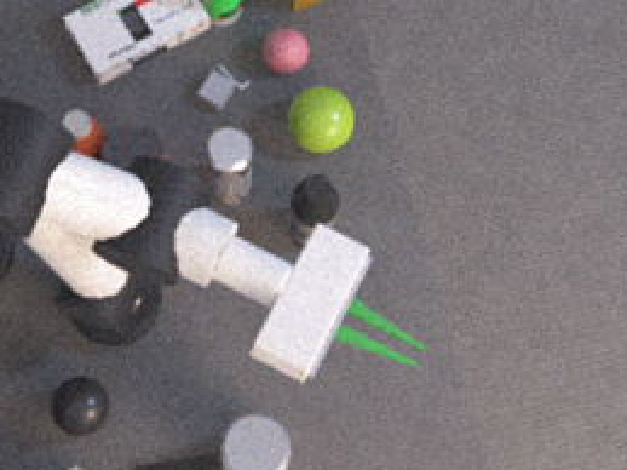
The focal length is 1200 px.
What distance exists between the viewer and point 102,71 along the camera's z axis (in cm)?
146.0

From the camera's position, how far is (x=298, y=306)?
1071 millimetres

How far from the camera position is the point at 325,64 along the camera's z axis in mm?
1517

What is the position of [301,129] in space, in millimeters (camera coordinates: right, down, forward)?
(-15, -126, 1427)

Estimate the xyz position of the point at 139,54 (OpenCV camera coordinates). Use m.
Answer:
(-0.217, -0.224, 1.475)

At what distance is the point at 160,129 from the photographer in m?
1.480

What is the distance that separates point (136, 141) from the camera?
1358 mm

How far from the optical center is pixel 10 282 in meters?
1.418

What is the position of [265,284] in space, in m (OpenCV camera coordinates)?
(-0.043, 0.044, 1.073)

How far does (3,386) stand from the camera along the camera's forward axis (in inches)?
54.51

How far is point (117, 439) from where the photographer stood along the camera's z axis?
137.6 centimetres

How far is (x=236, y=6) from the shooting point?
148.8 cm
